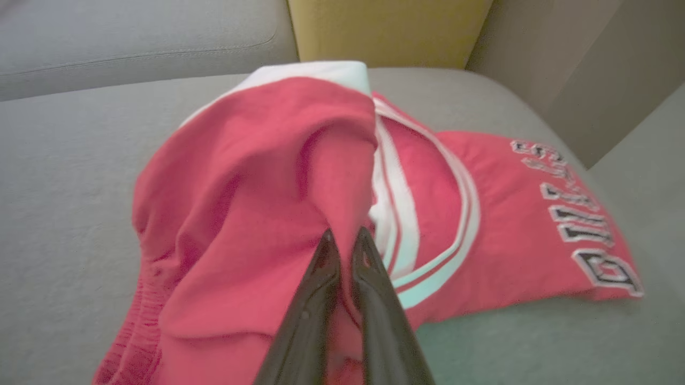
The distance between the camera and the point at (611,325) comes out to one hundred seventy-eight millimetres.
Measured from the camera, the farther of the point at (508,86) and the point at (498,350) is the point at (508,86).
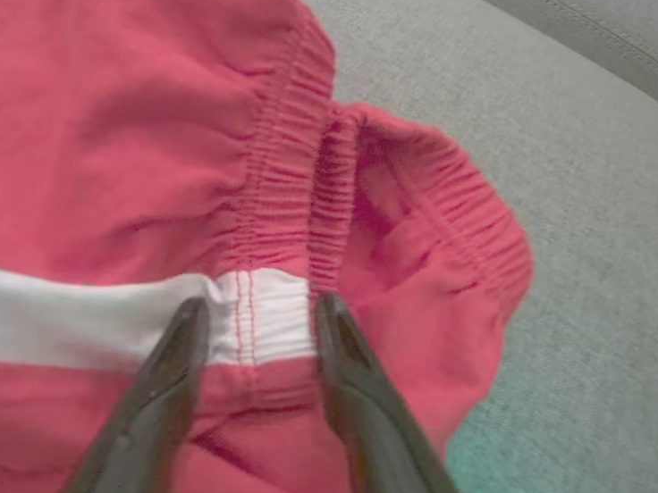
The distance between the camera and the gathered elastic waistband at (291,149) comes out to one hundred eight millimetres.
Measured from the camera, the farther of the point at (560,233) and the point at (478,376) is the point at (560,233).
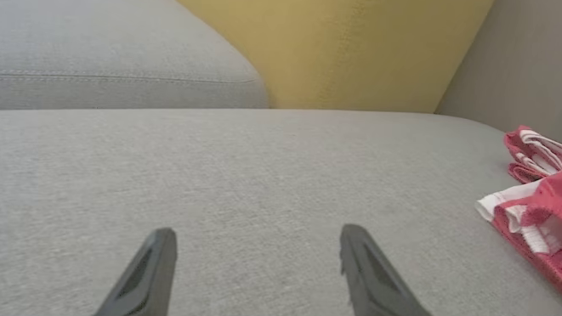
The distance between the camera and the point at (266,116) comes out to three hundred ninety-nine millimetres.
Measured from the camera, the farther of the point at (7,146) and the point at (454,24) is the point at (454,24).
